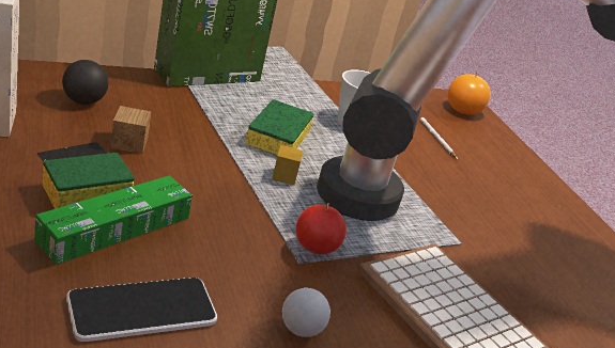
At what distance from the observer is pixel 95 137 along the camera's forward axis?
104.0 cm

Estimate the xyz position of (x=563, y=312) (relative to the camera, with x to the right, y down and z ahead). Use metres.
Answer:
(0.321, 0.174, 0.941)

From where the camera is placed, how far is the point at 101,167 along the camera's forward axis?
916 millimetres

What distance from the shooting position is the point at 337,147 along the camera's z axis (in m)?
1.168

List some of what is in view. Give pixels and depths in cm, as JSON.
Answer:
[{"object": "phone", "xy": [139, 309], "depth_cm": 76.6}, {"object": "box", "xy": [216, 16], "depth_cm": 118.7}, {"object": "block", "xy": [287, 164], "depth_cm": 103.0}]

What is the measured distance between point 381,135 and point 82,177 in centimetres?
37.3

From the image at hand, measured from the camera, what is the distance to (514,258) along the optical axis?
3.344 feet

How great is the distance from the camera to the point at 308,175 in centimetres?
107.7

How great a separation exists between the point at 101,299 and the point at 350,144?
0.375 metres

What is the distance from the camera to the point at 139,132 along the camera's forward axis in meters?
1.013

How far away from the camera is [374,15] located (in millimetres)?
1707

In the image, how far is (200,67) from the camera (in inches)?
48.29

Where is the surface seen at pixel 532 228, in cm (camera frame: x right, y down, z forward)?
(32.9, 8.1, 109.7)
